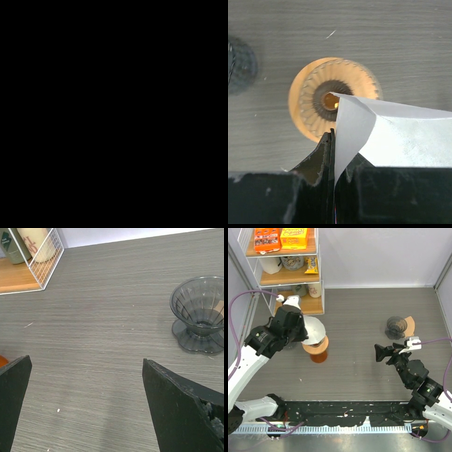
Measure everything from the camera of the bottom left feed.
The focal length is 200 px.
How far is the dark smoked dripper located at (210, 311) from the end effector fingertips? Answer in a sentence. I'd put it at 28.7 cm.
